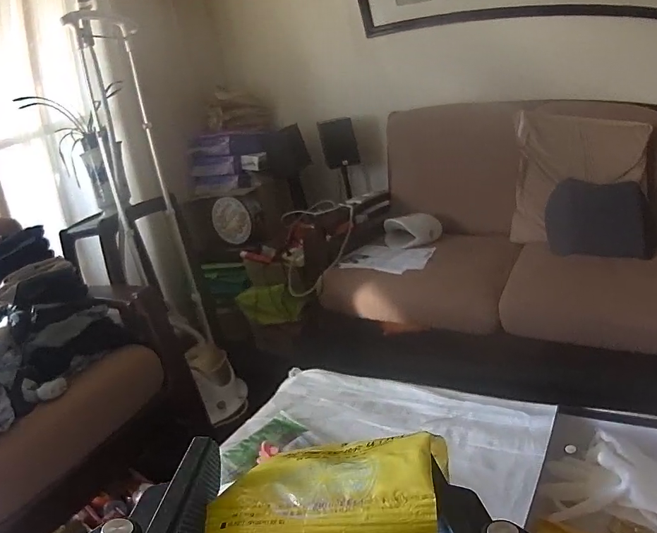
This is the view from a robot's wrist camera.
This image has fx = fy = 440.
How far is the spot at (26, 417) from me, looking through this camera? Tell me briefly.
That's 0.86 m.
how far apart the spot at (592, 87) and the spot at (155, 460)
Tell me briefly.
Approximately 2.06 m.
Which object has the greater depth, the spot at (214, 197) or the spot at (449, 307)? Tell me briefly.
That would be the spot at (214, 197).
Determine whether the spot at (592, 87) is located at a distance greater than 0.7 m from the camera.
Yes
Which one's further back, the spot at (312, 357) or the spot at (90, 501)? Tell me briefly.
The spot at (312, 357) sits farther back.
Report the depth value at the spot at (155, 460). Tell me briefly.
Depth: 1.08 m.
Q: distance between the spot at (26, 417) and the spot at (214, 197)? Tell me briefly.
Approximately 1.37 m.
